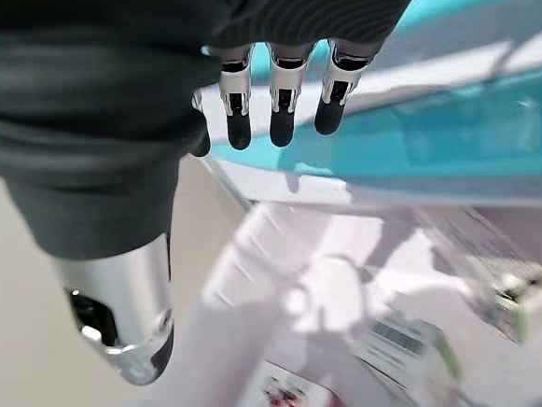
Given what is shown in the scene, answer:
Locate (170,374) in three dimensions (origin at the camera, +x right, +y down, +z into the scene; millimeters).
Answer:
(-79, 134, 224)

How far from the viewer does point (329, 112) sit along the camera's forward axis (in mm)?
145

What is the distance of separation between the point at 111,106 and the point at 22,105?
0.038 ft

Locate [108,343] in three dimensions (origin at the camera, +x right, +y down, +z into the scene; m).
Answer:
(-0.040, 0.034, 0.070)

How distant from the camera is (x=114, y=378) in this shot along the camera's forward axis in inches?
18.26

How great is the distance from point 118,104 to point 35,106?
0.036 feet

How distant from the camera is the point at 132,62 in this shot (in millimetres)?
43

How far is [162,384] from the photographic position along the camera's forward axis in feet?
0.723

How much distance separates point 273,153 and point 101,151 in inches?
7.53

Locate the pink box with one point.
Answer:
(285, 400)

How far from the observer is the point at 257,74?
0.579ft

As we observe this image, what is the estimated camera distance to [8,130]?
4.4 centimetres

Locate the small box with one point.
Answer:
[408, 350]

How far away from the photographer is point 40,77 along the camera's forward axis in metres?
0.040

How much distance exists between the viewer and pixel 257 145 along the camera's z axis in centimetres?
23.6
